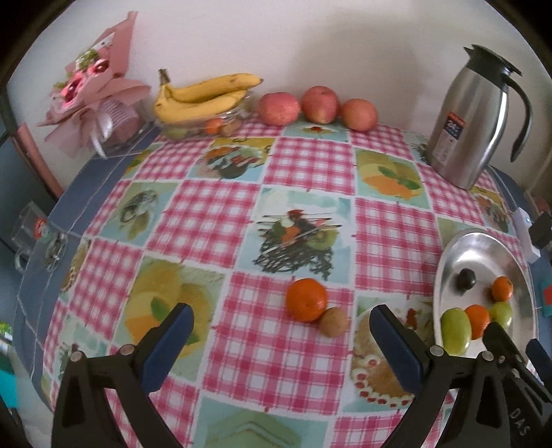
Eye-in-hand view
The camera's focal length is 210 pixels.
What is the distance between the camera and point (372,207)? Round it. 10 in.
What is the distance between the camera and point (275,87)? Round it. 14 in.
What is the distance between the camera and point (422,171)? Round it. 11 in.
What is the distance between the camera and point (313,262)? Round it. 8 in.
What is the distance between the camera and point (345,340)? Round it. 7 in.
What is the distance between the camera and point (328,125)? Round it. 14 in.
